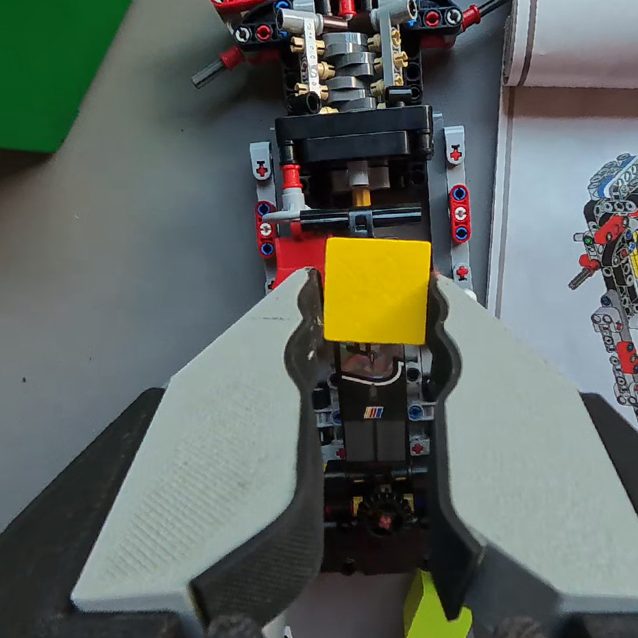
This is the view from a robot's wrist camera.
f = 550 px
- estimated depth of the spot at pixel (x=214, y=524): 2.8 inches.
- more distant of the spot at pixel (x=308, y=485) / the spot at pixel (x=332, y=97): The spot at pixel (x=332, y=97).
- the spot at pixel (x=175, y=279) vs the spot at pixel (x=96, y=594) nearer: The spot at pixel (x=96, y=594).
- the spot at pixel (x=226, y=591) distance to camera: 2.6 inches.
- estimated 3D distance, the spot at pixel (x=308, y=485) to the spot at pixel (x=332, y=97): 6.7 inches.
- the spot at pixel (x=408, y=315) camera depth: 5.1 inches.
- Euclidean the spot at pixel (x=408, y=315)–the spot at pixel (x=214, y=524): 2.8 inches.
